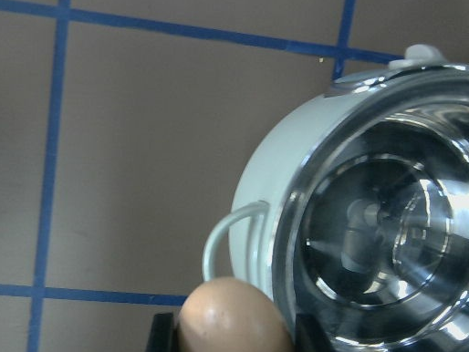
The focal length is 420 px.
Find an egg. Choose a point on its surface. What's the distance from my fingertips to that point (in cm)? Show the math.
Where the fingertips would meet: at (233, 338), depth ≈ 16.0 cm
Egg: at (227, 332), depth ≈ 14.5 cm
Ahead = object depth - fingertip depth = 14.5 - 16.0 = -1.5 cm
Right of the fingertips ≈ -0.3 cm
Down from the fingertips ≈ -0.8 cm
Total distance = √(ahead² + right² + down²) = √((-1.5)² + (-0.3)² + (-0.8)²) = 1.7 cm
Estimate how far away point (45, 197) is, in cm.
36.6
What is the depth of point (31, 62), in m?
0.353
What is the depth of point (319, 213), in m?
0.361
